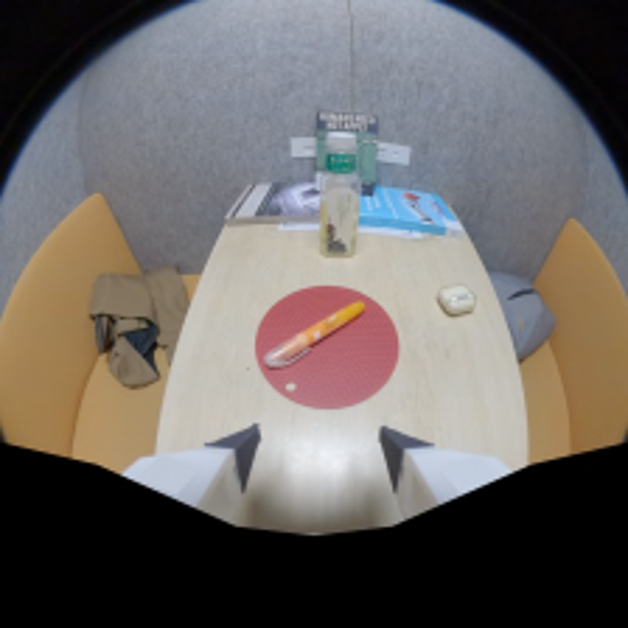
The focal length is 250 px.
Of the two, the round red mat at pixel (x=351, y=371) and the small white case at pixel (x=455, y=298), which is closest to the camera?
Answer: the round red mat
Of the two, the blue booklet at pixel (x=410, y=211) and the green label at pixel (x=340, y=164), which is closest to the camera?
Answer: the green label
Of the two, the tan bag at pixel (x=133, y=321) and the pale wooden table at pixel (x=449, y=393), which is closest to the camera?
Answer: the pale wooden table
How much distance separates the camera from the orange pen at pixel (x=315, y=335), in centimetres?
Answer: 27.5 cm
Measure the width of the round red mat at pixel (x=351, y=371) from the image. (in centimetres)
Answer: 16.8 cm
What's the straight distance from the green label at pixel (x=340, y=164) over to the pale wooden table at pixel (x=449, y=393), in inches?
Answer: 12.5 in
